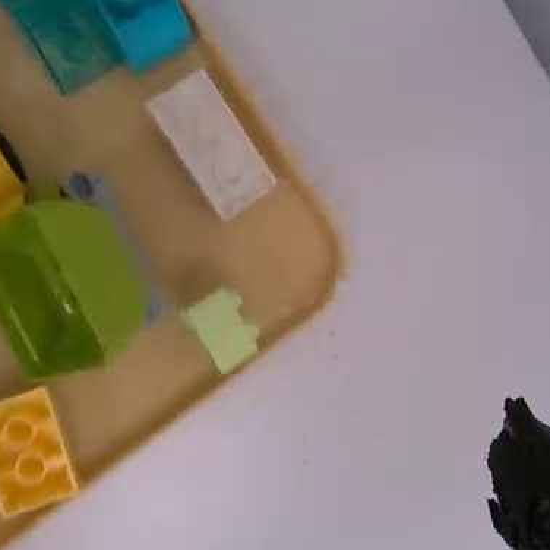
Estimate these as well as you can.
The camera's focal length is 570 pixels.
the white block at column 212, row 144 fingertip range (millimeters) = 191
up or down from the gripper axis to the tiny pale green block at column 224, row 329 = down
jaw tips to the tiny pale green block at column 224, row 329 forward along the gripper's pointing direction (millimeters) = 136
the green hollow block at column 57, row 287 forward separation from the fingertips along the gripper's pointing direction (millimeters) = 114
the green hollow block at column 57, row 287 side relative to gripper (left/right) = left
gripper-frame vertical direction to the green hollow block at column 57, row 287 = down
